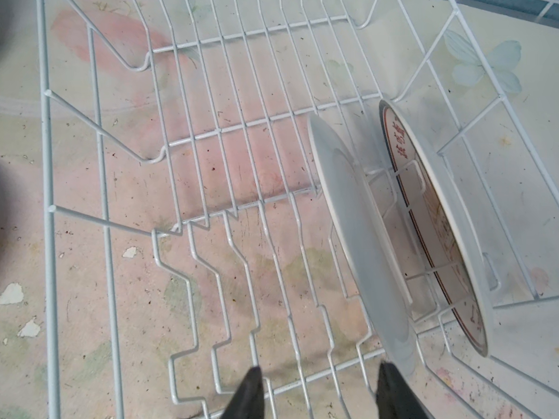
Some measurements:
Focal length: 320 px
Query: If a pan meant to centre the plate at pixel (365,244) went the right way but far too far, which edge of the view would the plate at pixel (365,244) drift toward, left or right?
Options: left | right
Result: left
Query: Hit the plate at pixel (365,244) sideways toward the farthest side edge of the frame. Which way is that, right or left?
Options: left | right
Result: left
